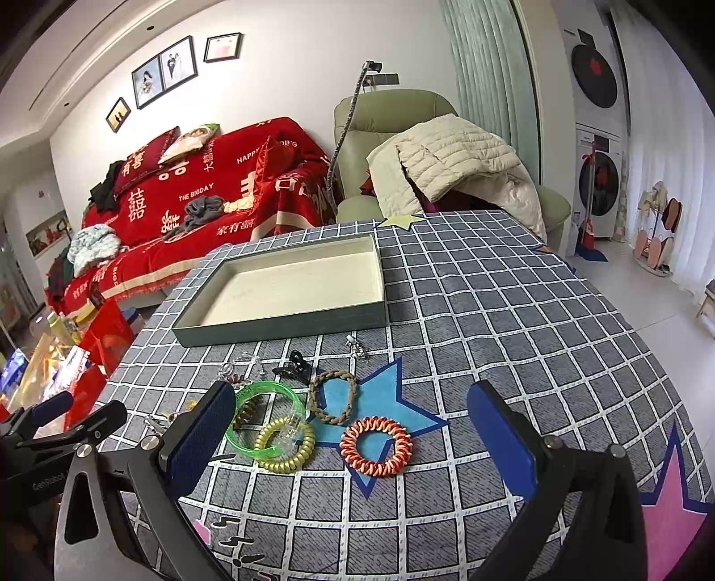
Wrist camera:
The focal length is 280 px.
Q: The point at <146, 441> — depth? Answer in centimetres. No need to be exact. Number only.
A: 6
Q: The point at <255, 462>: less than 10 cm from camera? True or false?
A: false
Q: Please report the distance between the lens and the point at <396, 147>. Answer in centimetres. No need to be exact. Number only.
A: 84
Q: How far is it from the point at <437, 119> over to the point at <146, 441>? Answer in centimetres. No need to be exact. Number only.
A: 118
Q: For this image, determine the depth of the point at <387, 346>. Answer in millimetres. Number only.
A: 290
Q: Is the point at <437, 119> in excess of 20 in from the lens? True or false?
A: true
